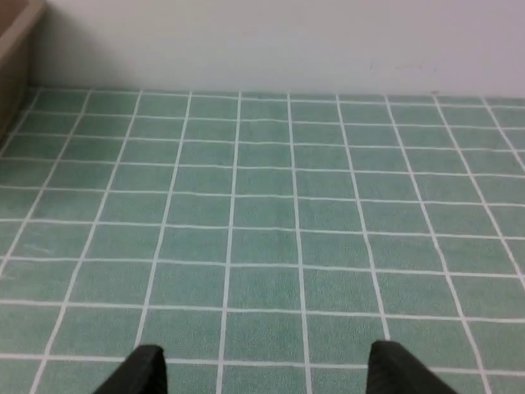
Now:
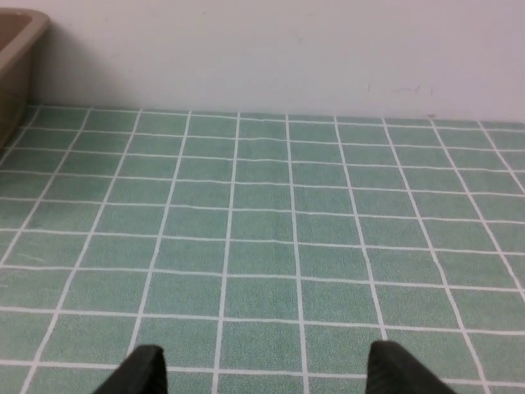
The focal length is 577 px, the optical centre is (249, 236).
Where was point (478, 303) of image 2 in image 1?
[478, 290]
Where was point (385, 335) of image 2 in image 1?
[385, 325]
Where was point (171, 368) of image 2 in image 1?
[176, 361]
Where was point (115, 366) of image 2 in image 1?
[122, 359]
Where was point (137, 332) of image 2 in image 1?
[143, 324]
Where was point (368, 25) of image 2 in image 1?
[371, 1]
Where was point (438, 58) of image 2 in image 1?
[442, 35]
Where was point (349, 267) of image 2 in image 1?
[351, 254]
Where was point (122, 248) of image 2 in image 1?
[126, 238]
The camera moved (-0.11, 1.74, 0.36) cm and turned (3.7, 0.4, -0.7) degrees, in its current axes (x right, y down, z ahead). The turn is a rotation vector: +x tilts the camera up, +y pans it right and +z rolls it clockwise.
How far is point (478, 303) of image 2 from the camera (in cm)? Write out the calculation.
Match in image 1: (478, 290)
Lens distortion: small
Without the rotation = (478, 290) rotated by (-3.7, -0.4, 0.7) degrees = (474, 330)
Disparity in y = 330 - 303 = 27 px
Pixels from centre = 330 - 236 = 94 px
Depth = (focal length × move down - pixels from centre × move ahead) / disparity = (577 × 1.74 - 94 × 0.36) / 27 = (1003.98 - 33.84) / 27 = 970.14 / 27 = 35.9 cm
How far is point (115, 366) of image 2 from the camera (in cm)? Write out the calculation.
Match in image 1: (122, 359)
Lens distortion: small
Without the rotation = (122, 359) rotated by (-3.7, -0.4, 0.7) degrees = (114, 397)
Disparity in y = 397 - 366 = 31 px
Pixels from centre = 397 - 236 = 161 px
Depth = (focal length × move down - pixels from centre × move ahead) / disparity = (577 × 1.74 - 161 × 0.36) / 31 = (1003.98 - 57.96) / 31 = 946.02 / 31 = 30.5 cm
